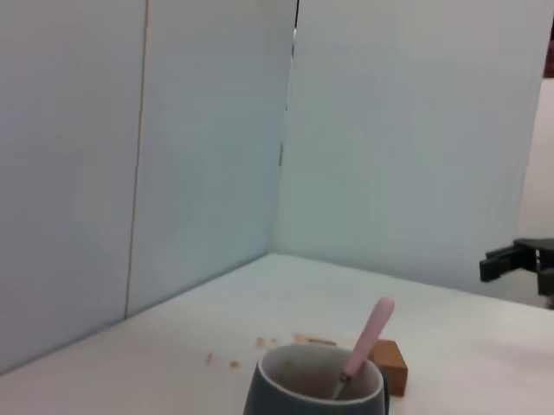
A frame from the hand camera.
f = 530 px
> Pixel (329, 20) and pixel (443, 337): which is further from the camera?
pixel (329, 20)
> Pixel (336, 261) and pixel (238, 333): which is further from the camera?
pixel (336, 261)
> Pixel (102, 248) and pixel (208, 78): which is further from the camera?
pixel (208, 78)
